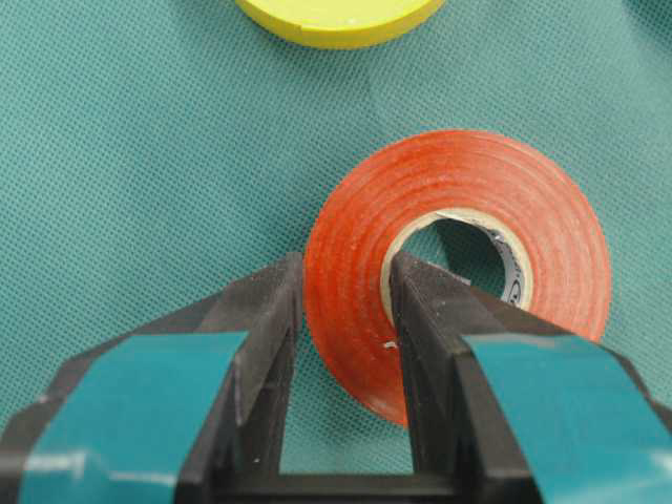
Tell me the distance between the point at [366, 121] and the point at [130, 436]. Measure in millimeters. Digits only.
120
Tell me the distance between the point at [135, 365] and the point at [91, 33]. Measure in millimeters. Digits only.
120
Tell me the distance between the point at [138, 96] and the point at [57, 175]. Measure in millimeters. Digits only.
30
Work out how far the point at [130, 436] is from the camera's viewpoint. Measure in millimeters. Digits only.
70
